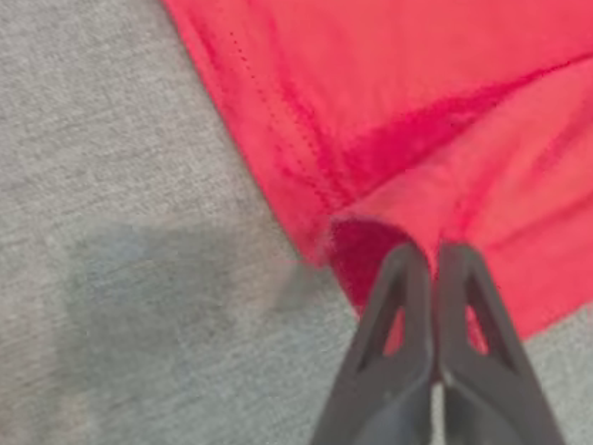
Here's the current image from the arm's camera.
I need to know if point (x=253, y=370) is closer than 0.13 meters to the camera.
No.

Is point (x=559, y=373) nearer to the camera than point (x=171, y=31), or the other way round?
point (x=171, y=31)

Distance of point (x=283, y=155) from the lens (m)? Leave out the unit.
0.193

Depth to point (x=71, y=10), please. I need it in m. Leave out the unit.
0.189

What's the camera's distance to point (x=131, y=12) (m)? Leave out the unit.
0.193

Let me know the depth of point (x=204, y=397). I need it in m. Leave out the unit.
0.194

